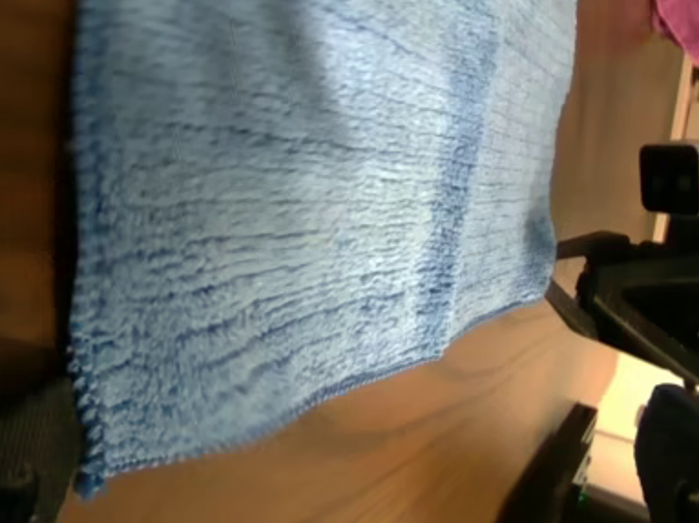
Estimate the vertical offset, in the end effector's frame, from the end-effector axis to the cloth @ 323,41. In centimetres, please. Round it.
up: 4
Quick check: fingertips to the cloth @ 323,41, along the approach axis, how far? In centimetres, please. Round it. Number only.
7
